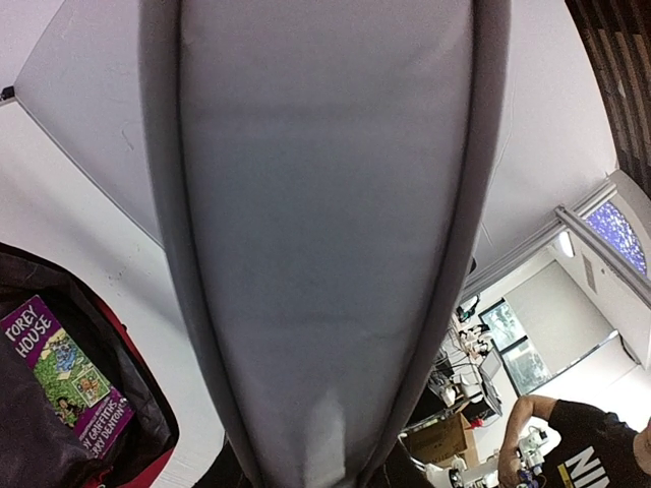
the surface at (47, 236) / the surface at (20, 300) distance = 16 centimeters
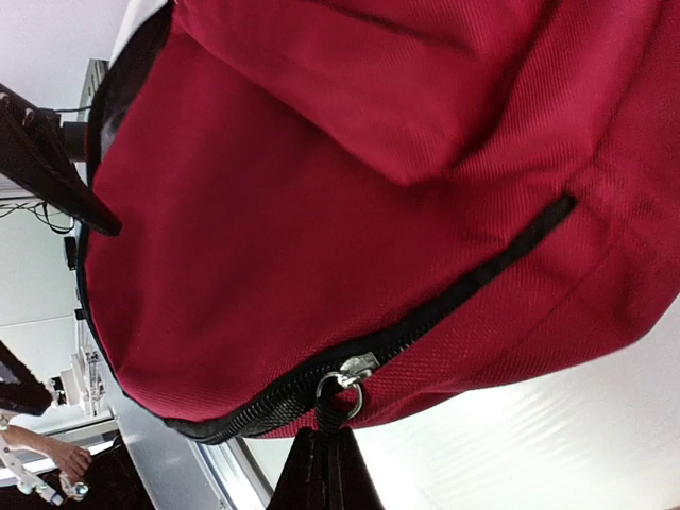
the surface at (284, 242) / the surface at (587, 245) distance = 10 centimeters
